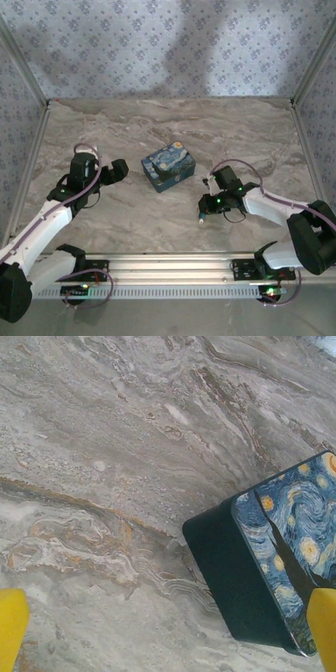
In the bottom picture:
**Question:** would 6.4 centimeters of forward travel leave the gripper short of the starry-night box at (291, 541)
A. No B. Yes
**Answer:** B

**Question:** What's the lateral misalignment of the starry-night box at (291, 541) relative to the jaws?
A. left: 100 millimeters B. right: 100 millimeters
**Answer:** B

